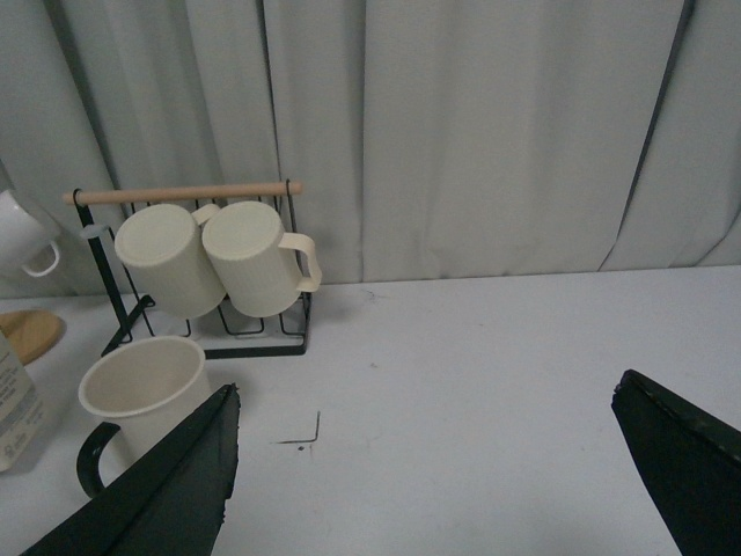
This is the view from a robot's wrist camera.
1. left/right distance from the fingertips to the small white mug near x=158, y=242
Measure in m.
0.202 meters left
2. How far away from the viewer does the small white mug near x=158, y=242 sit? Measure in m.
roughly 0.416 meters
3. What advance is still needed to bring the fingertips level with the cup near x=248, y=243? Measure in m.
roughly 0.303 meters
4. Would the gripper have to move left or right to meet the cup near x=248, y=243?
left
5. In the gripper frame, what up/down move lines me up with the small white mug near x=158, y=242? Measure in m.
0.107 meters down
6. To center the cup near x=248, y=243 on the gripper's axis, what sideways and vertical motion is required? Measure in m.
0.120 meters left / 0.108 meters down
